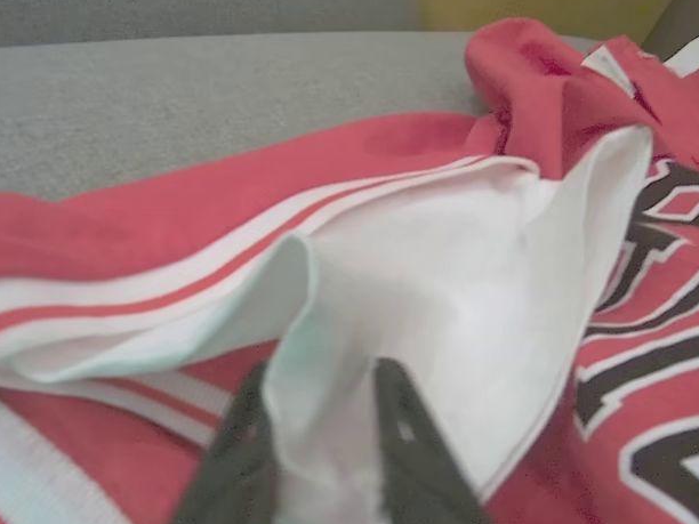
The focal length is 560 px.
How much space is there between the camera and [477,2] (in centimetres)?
60.1

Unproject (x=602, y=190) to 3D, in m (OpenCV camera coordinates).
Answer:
(0.055, -0.015, 0.127)

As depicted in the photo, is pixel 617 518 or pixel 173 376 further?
pixel 173 376

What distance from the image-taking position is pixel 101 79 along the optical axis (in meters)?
0.213

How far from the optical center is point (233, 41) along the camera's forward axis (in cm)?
27.4

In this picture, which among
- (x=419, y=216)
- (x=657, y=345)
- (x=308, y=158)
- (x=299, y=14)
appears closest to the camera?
(x=657, y=345)

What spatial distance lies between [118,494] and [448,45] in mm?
330

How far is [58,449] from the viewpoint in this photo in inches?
3.86

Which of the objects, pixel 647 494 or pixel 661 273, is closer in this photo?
pixel 647 494

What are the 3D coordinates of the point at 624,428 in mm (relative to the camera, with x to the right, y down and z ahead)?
(47, 28, 94)

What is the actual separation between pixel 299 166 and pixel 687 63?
0.256 m

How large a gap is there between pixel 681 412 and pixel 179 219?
11.3 centimetres

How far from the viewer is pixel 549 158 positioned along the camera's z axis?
0.174 metres

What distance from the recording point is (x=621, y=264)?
13.2 centimetres

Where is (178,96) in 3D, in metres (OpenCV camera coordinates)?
(-0.064, -0.062, 0.215)

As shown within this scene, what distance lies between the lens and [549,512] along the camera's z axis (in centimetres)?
10.6

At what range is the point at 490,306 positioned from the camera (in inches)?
4.98

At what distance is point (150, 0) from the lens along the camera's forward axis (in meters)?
0.404

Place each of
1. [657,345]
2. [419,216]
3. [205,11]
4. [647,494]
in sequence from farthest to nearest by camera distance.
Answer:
[205,11], [419,216], [657,345], [647,494]

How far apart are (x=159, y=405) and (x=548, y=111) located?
0.145 meters

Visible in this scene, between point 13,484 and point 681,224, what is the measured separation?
16.3 centimetres

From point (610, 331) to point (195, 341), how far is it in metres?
0.081

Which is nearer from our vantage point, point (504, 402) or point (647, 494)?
point (647, 494)
